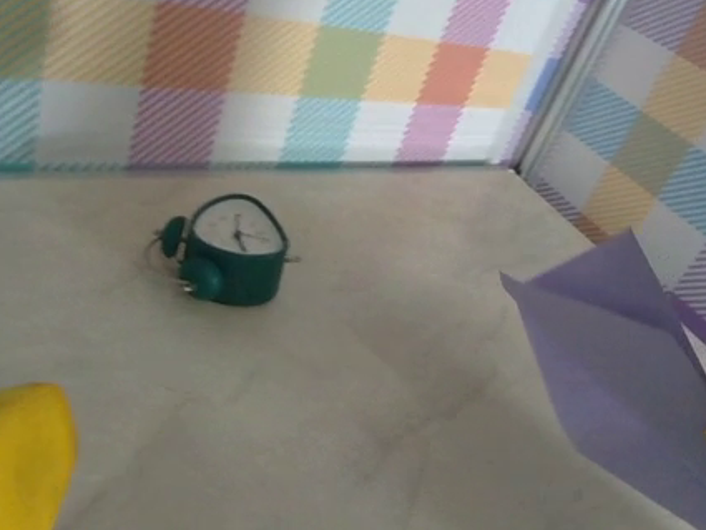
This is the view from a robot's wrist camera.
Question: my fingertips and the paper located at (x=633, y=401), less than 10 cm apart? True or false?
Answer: false

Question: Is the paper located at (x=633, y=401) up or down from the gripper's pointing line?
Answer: down

